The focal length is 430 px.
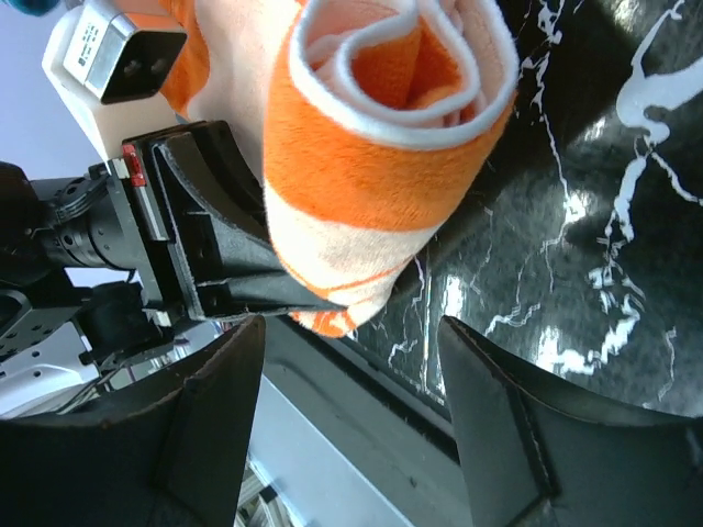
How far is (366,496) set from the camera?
41.0cm

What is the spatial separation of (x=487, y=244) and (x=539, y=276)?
0.025 metres

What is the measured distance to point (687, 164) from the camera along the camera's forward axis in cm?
11.5

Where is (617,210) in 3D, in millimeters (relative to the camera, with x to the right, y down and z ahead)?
(82, -18, 134)

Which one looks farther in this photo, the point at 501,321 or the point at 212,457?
the point at 501,321

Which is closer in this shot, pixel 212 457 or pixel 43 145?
pixel 212 457

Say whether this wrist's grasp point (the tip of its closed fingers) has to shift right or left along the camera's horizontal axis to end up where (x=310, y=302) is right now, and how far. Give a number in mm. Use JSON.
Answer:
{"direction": "left", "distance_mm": 22}

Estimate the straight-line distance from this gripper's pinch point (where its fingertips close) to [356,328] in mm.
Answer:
148

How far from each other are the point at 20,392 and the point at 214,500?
1.280ft

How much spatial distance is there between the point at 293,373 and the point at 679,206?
36.1 cm

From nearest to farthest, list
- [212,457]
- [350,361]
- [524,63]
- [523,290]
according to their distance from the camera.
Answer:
[212,457] → [524,63] → [523,290] → [350,361]

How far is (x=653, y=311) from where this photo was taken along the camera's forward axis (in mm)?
138

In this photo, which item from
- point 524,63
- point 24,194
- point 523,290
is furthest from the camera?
point 24,194

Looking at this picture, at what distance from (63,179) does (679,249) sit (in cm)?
29.6

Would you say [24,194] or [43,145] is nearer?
[24,194]

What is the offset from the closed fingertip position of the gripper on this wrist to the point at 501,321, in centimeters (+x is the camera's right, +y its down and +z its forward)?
(6.6, 0.4, 4.2)

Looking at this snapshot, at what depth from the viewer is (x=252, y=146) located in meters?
0.249

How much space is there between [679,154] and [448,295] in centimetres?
11.3

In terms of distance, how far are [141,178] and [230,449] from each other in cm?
14.7

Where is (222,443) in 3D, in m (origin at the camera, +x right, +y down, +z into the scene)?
(-0.031, 0.041, 0.100)

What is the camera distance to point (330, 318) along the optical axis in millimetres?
244

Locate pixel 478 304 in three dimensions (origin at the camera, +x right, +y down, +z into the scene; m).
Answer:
(0.056, 0.017, 0.198)

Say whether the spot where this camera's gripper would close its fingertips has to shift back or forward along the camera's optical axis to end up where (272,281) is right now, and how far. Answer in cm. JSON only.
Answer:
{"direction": "forward", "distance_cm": 7.9}

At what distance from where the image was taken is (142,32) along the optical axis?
7.07 inches

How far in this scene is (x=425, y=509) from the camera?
32.0cm

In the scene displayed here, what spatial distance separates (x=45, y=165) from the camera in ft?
2.033

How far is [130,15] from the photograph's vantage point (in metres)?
0.178
